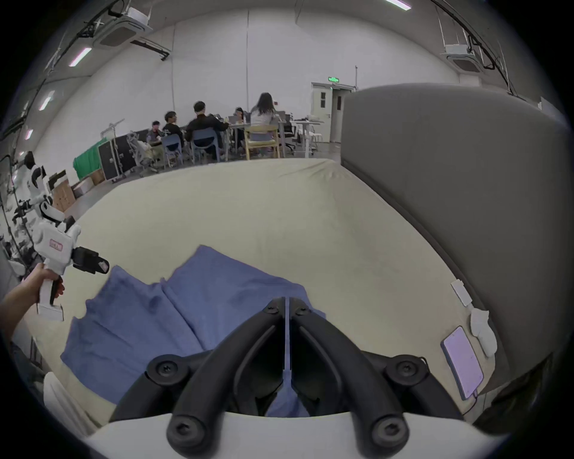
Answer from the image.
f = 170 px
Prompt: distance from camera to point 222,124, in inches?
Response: 95.7 inches, roughly.

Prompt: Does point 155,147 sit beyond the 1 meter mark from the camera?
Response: yes

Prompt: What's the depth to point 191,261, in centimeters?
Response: Maybe 38.0 centimeters.

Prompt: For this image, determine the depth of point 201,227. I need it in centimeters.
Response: Point 201,227 sits about 50.3 centimeters away.

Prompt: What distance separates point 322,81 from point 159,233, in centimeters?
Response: 629.1 centimeters

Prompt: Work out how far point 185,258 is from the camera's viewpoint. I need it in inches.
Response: It's about 15.5 inches away.

